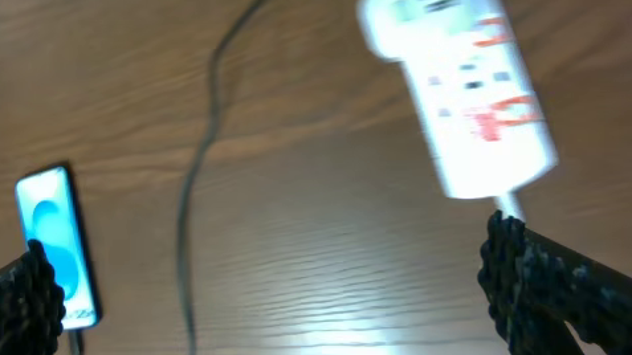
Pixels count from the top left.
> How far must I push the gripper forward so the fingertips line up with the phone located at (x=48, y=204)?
28.2 centimetres.
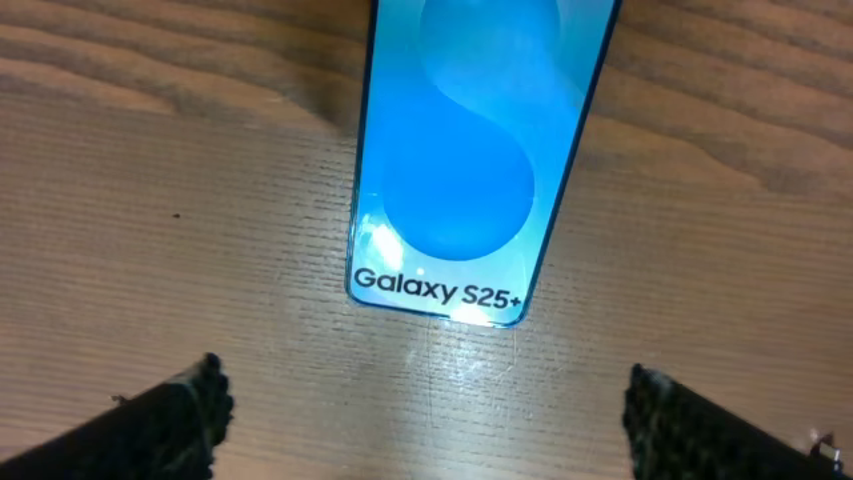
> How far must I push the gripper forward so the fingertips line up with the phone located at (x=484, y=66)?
7.8 centimetres.
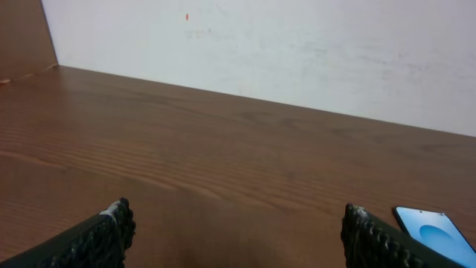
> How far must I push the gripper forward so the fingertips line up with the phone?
15.9 centimetres.
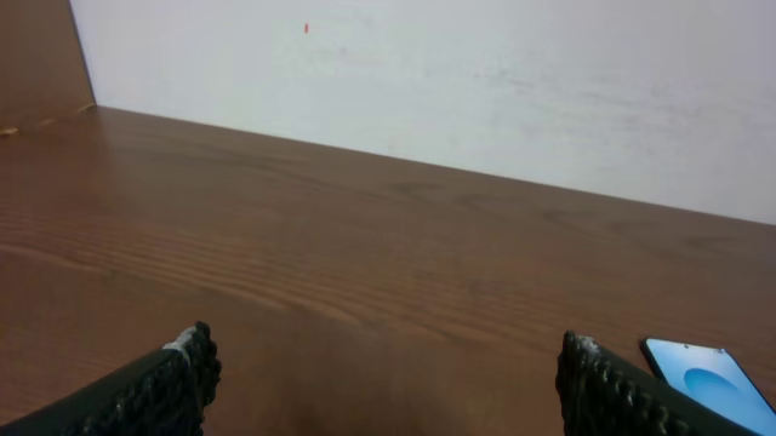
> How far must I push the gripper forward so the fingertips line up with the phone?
15.8 centimetres.
